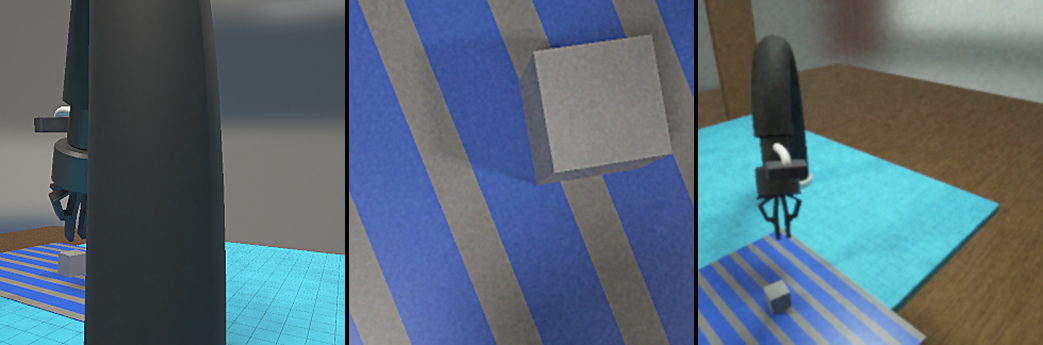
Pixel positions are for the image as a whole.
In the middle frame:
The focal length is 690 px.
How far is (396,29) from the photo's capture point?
24.5 cm

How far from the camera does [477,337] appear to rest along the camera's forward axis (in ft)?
0.77

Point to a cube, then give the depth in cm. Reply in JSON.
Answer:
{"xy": [594, 109], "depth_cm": 21.1}

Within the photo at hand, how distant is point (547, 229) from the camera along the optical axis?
0.24 metres

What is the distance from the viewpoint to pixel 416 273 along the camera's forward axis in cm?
23.5

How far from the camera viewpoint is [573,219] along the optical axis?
24.4cm

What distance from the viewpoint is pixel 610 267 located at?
244 millimetres

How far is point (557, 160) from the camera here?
0.21m

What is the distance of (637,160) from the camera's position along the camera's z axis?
21.5 cm
